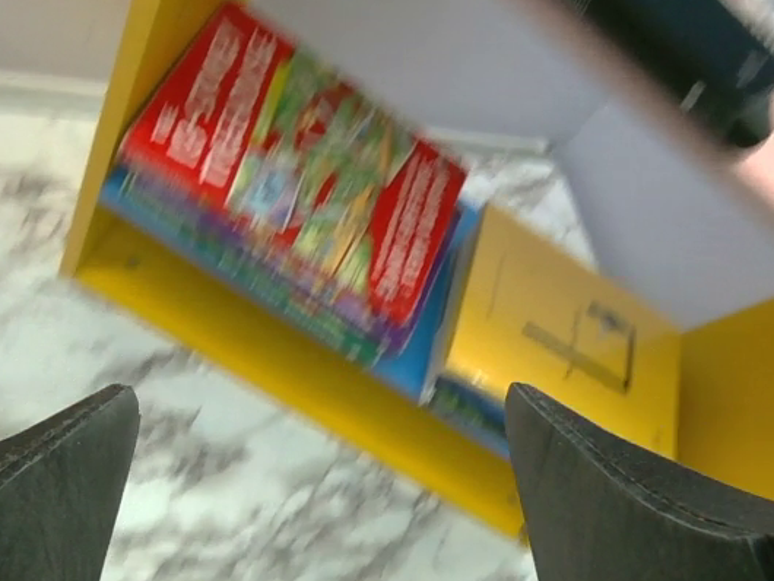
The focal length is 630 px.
Operator: Given the floral book @ column 311, row 180 and the mustard yellow book @ column 548, row 329, return the one farther from the camera. Answer in a sentence.
Robot: Between the floral book @ column 311, row 180 and the mustard yellow book @ column 548, row 329, the one lying at greater depth is the mustard yellow book.
Operator: Please compute the straight-line distance between the floral book @ column 311, row 180 and the mustard yellow book @ column 548, row 329. A rough figure will do. Answer in a sentence.
Robot: A string stretched from the floral book @ column 311, row 180 to the mustard yellow book @ column 548, row 329 would measure 8 inches.
Operator: Along its longest axis, how long is the floral book @ column 311, row 180? A rough figure will do. Answer in a sentence.
Robot: The object referred to as the floral book @ column 311, row 180 is roughly 8 inches long.
